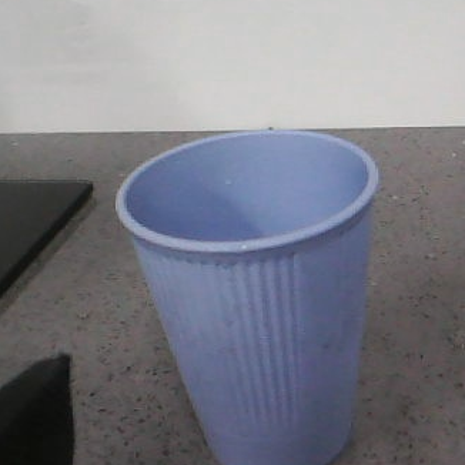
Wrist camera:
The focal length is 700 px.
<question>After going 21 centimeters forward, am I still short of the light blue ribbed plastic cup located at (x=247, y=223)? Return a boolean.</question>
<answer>false</answer>
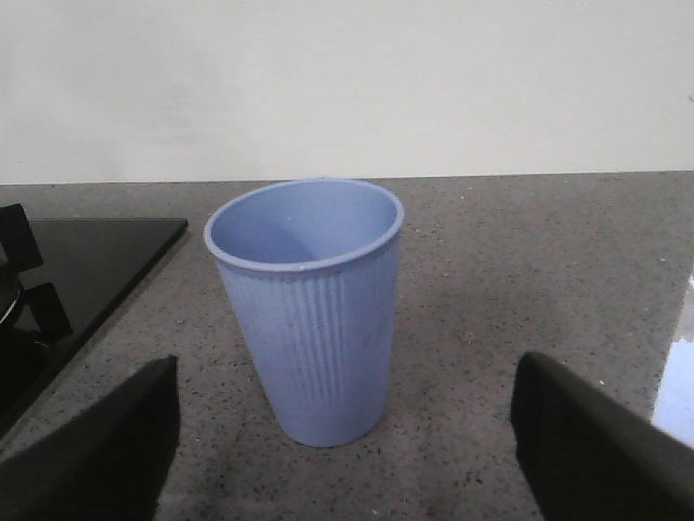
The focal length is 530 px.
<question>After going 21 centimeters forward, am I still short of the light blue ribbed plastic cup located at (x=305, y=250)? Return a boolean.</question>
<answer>false</answer>
